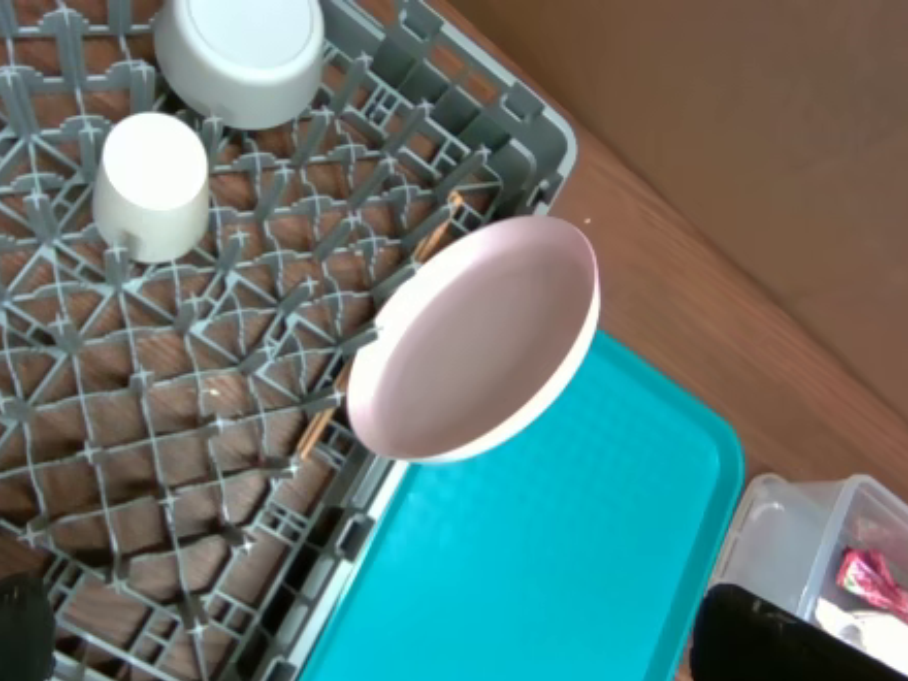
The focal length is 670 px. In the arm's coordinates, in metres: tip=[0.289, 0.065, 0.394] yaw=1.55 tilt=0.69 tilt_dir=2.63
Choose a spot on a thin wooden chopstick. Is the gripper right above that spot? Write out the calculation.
Thin wooden chopstick: at (314, 436)
Spot straight below the gripper: (165, 495)
Offset right in the image ≈ 0.101 m
Offset up in the image ≈ 0.042 m
Image right, in the arm's axes = (cos(yaw), sin(yaw)) = (cos(1.55), sin(1.55)) = (0.021, 1.000)
Image up, in the arm's axes = (-sin(yaw), cos(yaw)) = (-1.000, 0.021)
Move = offset right × image right + offset up × image up = 0.101 × (0.021, 1.000) + 0.042 × (-1.000, 0.021) = (-0.040, 0.102) m
New position = tip + move = (0.289, 0.065) + (-0.040, 0.102) = (0.249, 0.167) m
Length of the move = √((-0.040)² + 0.102²) = 0.110 m
Lined up (within 0.02 m)? 0.110 ≥ 0.02, so no
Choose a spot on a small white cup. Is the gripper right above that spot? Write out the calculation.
Small white cup: at (151, 182)
Spot straight below the gripper: (165, 495)
Offset right in the image ≈ -0.025 m
Offset up in the image ≈ 0.177 m
Image right, in the arm's axes = (cos(yaw), sin(yaw)) = (cos(1.55), sin(1.55)) = (0.021, 1.000)
Image up, in the arm's axes = (-sin(yaw), cos(yaw)) = (-1.000, 0.021)
Move = offset right × image right + offset up × image up = -0.025 × (0.021, 1.000) + 0.177 × (-1.000, 0.021) = (-0.178, -0.021) m
New position = tip + move = (0.289, 0.065) + (-0.178, -0.021) = (0.111, 0.044) m
Length of the move = √((-0.178)² + (-0.021)²) = 0.179 m
Lined up (within 0.02 m)? 0.179 ≥ 0.02, so no
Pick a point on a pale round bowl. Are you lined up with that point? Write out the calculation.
Pale round bowl: at (244, 52)
Spot straight below the gripper: (165, 495)
Offset right in the image ≈ 0.027 m
Offset up in the image ≈ 0.281 m
Image right, in the arm's axes = (cos(yaw), sin(yaw)) = (cos(1.55), sin(1.55)) = (0.021, 1.000)
Image up, in the arm's axes = (-sin(yaw), cos(yaw)) = (-1.000, 0.021)
Move = offset right × image right + offset up × image up = 0.027 × (0.021, 1.000) + 0.281 × (-1.000, 0.021) = (-0.280, 0.033) m
New position = tip + move = (0.289, 0.065) + (-0.280, 0.033) = (0.009, 0.098) m
Length of the move = √((-0.280)² + 0.033²) = 0.282 m
Lined up (within 0.02 m)? 0.282 ≥ 0.02, so no
